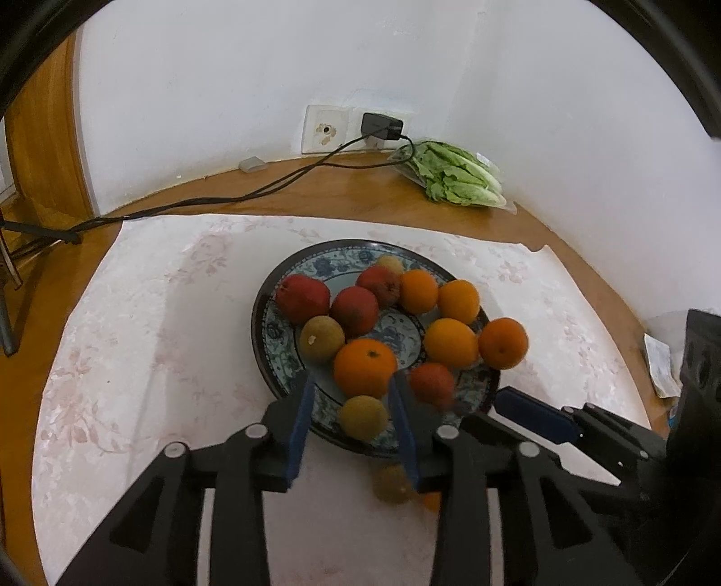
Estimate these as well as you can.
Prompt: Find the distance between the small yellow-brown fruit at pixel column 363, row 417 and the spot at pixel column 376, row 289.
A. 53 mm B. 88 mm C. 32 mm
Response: B

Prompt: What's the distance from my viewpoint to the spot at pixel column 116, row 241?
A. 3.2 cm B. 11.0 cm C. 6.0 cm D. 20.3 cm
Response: D

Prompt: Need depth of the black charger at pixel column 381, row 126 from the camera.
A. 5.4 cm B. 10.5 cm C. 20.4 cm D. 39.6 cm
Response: D

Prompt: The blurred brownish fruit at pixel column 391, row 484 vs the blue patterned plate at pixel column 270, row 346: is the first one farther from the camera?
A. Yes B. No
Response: B

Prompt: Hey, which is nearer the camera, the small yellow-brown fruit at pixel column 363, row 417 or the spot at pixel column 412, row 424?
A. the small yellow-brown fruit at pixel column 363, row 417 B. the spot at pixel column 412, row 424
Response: B

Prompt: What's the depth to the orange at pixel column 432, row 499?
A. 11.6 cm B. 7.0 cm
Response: A

